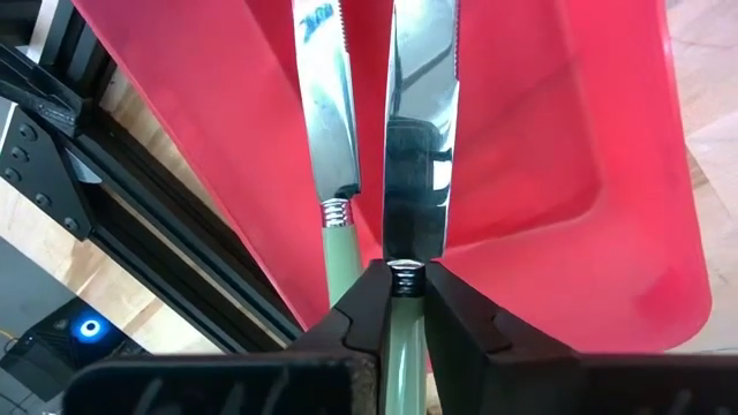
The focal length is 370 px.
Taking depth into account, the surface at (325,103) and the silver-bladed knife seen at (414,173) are 3.1 centimetres apart.
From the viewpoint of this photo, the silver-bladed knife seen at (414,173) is 9.9 centimetres away.
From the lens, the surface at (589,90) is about 13.6 centimetres away.
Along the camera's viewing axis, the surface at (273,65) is 15.9 centimetres out.
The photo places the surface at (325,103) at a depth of 10.3 centimetres.
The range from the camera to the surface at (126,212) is 23.8 centimetres.
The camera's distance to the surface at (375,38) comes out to 14.6 centimetres.
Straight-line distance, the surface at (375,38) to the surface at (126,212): 19.6 centimetres.
